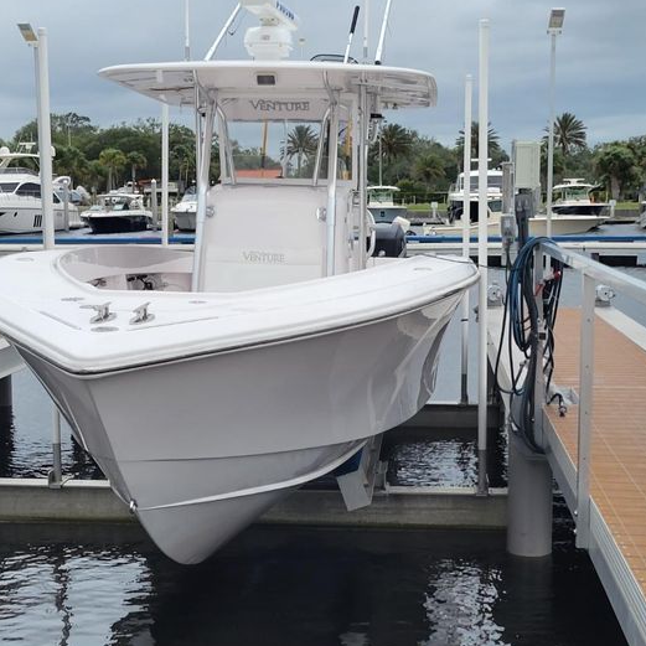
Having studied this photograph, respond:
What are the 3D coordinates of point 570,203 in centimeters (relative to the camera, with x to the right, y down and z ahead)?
(921, -442, 4188)

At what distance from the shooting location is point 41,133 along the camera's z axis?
7694 mm

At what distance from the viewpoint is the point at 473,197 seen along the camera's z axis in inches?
1610

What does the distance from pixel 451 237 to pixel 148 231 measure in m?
15.0

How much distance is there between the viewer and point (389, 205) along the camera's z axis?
135 ft

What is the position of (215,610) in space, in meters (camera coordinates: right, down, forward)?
(-0.66, 1.76, 6.86)

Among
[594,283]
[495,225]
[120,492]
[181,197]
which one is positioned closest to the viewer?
[594,283]

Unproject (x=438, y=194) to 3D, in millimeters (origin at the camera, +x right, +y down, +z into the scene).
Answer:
(6175, -6906, 60358)

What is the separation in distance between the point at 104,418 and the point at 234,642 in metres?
1.72

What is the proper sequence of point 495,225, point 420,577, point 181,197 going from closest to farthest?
point 420,577
point 495,225
point 181,197

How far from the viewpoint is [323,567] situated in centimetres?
758

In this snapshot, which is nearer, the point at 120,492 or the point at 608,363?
the point at 120,492

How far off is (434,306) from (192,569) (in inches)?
101

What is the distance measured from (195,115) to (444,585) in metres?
3.71

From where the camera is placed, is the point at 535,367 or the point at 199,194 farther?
the point at 199,194

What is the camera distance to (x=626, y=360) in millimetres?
7732

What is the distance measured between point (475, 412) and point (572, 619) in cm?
489

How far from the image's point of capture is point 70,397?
5.77 metres

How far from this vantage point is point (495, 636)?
661 centimetres

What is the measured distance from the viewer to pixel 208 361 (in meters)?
5.44

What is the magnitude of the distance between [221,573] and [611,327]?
13.0ft

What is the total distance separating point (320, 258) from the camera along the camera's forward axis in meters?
7.64

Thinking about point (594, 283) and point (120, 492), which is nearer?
point (594, 283)
